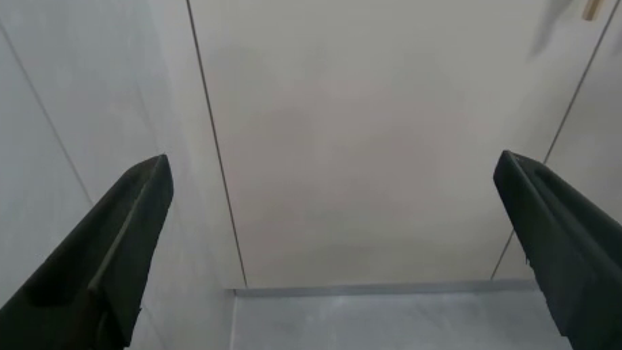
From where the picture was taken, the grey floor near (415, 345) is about 72.8 centimeters away.
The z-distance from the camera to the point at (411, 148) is 54.0 centimeters.
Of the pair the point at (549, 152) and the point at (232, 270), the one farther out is the point at (232, 270).
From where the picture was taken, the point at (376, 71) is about 46.7 centimeters away.
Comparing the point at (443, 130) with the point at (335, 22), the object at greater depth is the point at (443, 130).
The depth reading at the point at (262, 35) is 43.5 centimeters.
